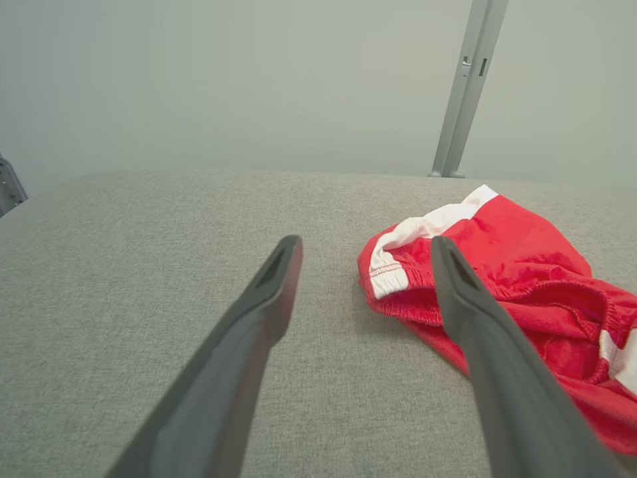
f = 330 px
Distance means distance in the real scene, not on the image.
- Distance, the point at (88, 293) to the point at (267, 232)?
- Approximately 152 mm
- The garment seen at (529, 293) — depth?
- Approximately 232 mm
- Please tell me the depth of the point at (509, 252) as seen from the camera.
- Approximately 278 mm
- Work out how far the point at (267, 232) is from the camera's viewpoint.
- Approximately 333 mm
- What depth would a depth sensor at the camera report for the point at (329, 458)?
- Approximately 182 mm
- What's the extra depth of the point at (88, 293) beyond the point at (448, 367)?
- Approximately 56 mm
